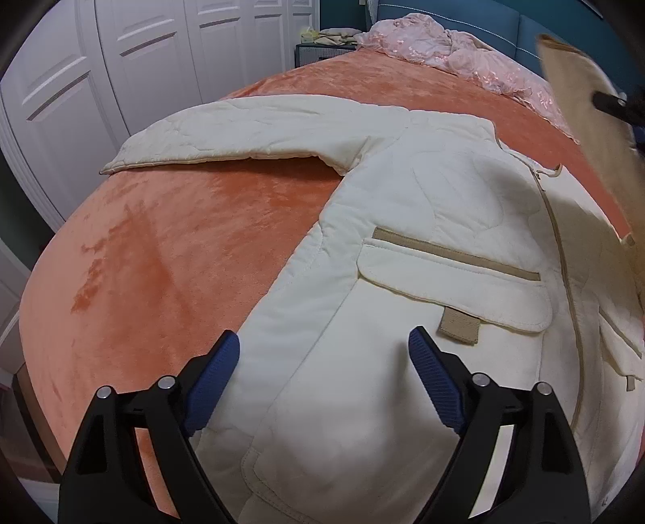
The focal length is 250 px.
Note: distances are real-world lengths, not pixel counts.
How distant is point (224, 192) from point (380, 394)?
0.21 meters

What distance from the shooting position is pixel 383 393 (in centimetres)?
11.6

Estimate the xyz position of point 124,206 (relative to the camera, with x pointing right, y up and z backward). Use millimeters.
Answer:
(-225, 64, -212)

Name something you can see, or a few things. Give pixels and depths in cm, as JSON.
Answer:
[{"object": "orange bed", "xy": [169, 258], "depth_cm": 17.5}, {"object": "flap pocket", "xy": [456, 282], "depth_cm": 15.4}, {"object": "cream quilted jacket", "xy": [423, 226], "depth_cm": 18.1}, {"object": "bedside table", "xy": [323, 48], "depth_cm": 116.4}]

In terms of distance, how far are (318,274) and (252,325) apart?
5.3 centimetres

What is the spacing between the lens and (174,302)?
15.4cm

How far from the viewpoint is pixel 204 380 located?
2.97 inches

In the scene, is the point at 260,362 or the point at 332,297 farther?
the point at 332,297

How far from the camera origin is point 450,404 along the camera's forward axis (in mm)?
65

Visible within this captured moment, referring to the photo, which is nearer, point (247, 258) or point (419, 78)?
point (247, 258)

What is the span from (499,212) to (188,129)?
0.40m

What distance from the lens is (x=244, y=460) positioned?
0.09 meters

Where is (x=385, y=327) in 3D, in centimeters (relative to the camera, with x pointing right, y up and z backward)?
(3.7, -3.8, -13.8)

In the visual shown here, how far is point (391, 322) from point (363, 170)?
0.14 meters

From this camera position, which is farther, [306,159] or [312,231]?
[306,159]

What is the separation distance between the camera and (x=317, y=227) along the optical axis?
182 millimetres

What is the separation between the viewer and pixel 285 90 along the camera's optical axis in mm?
409

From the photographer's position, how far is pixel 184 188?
0.23 m
